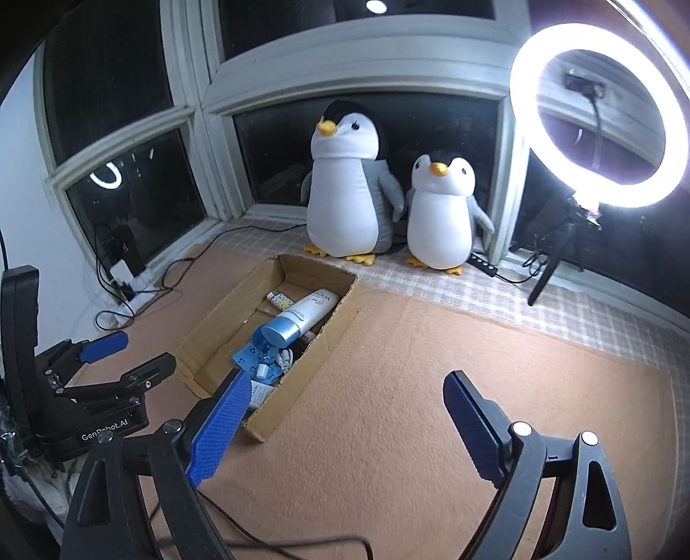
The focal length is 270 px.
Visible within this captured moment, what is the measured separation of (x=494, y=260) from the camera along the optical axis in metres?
0.465

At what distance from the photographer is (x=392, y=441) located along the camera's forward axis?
10.62 inches

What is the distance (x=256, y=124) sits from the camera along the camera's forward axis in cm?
54.8

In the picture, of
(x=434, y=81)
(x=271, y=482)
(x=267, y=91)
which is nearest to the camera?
(x=271, y=482)

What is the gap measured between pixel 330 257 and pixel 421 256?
0.605 ft

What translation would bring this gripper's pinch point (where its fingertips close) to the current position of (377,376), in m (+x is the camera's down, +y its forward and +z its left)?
(0.064, 0.205, -0.039)

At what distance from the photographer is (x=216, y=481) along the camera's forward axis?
23.8cm

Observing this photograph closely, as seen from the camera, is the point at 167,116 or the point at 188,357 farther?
the point at 167,116

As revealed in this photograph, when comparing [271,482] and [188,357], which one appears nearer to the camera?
[271,482]

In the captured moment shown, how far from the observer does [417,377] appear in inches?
12.84

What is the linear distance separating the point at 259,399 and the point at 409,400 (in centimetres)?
18.1

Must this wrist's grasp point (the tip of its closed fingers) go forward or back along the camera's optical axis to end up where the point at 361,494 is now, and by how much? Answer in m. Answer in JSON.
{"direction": "forward", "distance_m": 0.098}

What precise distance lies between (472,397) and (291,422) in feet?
0.875

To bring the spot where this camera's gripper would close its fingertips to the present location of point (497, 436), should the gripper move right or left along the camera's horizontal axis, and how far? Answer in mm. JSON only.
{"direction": "right", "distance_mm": 47}

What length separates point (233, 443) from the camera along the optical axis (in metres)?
0.278

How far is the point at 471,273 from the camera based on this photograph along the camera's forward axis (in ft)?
1.510

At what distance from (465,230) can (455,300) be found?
0.118m

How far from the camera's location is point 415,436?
0.884 ft

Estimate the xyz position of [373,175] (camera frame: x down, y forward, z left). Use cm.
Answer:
(-21.2, 42.1, -4.7)

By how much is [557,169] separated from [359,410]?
17.02 inches

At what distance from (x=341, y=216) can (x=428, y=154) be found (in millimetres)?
186

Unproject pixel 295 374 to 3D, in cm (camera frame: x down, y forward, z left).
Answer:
(8.6, 29.0, 5.8)

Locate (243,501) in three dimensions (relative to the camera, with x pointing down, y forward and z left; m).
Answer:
(0.232, 0.222, 0.118)

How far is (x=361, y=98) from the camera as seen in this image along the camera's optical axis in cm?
40.9

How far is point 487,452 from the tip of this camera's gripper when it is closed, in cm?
7.8

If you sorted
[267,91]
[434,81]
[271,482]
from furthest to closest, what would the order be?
1. [267,91]
2. [434,81]
3. [271,482]

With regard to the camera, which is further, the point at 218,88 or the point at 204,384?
the point at 218,88
